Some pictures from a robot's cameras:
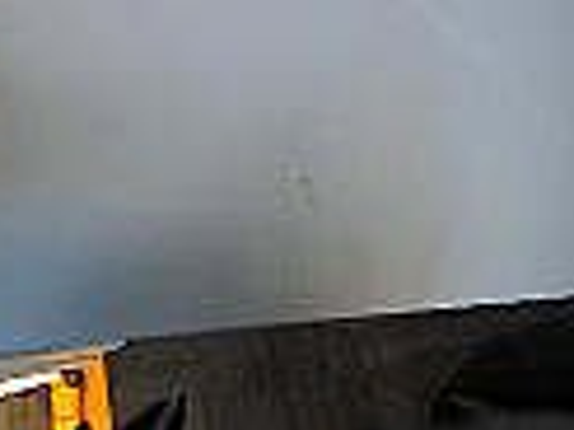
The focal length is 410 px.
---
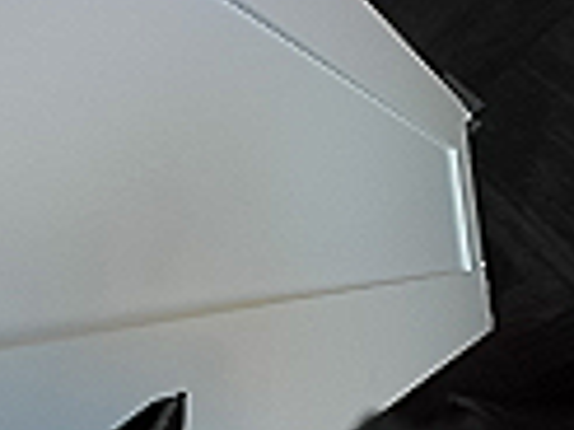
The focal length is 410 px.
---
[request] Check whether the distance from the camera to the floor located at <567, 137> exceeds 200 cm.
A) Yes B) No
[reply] B)
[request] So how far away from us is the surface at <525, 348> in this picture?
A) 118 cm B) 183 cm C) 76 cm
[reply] C)
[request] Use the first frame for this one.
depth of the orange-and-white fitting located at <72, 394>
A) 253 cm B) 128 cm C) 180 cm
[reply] C)
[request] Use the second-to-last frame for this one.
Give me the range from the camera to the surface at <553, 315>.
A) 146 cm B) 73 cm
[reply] B)
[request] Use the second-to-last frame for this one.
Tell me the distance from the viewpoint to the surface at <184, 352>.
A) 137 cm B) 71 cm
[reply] A)
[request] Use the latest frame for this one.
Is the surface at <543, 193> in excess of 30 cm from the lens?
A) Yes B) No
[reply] A)
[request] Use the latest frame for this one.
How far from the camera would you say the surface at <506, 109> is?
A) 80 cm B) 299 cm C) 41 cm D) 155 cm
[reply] A)
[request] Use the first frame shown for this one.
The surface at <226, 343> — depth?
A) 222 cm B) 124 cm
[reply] B)
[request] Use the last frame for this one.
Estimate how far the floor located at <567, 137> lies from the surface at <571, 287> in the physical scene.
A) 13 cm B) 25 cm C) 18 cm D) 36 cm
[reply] B)
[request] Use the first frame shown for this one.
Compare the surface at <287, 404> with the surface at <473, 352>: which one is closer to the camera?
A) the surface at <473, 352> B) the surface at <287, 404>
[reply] A)
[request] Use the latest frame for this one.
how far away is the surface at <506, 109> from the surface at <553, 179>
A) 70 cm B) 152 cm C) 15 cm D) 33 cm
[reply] C)
